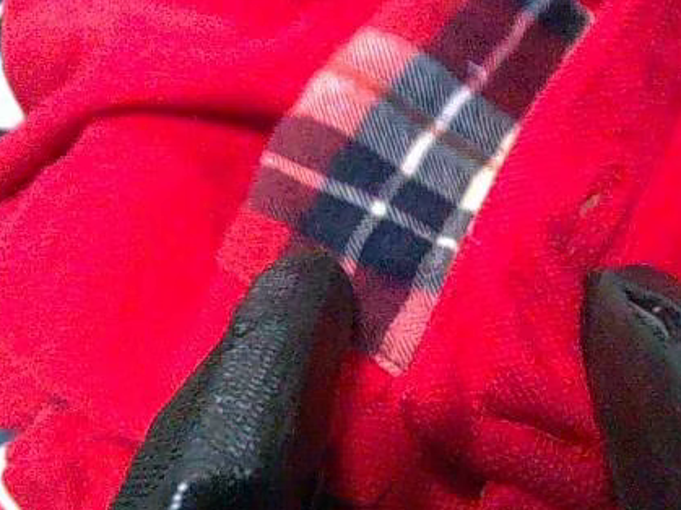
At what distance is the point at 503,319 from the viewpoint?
3.67 inches

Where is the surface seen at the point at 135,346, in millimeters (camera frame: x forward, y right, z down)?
(119, -35, 16)

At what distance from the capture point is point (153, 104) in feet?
0.42

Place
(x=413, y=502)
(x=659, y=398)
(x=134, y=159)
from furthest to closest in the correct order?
1. (x=134, y=159)
2. (x=413, y=502)
3. (x=659, y=398)

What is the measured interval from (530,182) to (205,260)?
0.200 ft

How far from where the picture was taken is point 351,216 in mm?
112

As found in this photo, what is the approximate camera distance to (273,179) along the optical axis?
11.6 cm

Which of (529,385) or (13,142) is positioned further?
(13,142)

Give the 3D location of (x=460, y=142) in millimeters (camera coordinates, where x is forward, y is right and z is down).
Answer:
(111, 21, -19)

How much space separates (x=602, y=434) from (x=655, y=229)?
3.7 centimetres

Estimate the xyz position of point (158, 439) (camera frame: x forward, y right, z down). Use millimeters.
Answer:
(65, -17, 18)

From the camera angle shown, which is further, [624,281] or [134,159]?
[134,159]

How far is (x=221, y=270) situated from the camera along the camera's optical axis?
0.389 ft

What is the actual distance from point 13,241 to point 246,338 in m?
0.08

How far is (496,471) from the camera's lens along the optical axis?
3.47 inches

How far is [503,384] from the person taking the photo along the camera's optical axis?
0.291ft

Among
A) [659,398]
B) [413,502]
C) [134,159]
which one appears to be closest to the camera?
[659,398]

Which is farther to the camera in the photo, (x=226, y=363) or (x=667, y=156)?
(x=667, y=156)

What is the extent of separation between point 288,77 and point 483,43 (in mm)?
37

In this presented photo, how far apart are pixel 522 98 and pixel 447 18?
0.02 metres

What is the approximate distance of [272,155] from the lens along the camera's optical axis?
0.381ft

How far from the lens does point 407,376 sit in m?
0.10

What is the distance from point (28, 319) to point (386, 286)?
0.212 ft
